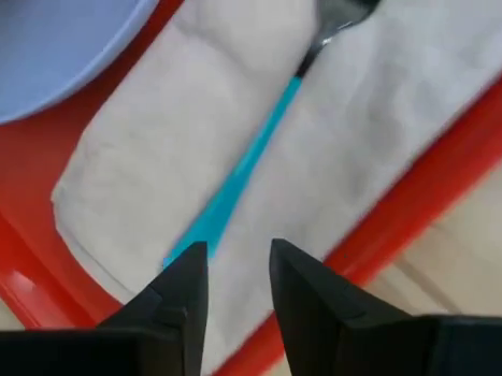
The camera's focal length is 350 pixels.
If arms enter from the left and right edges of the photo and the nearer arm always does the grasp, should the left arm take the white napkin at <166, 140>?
Yes
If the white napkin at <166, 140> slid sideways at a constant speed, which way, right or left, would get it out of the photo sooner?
Left
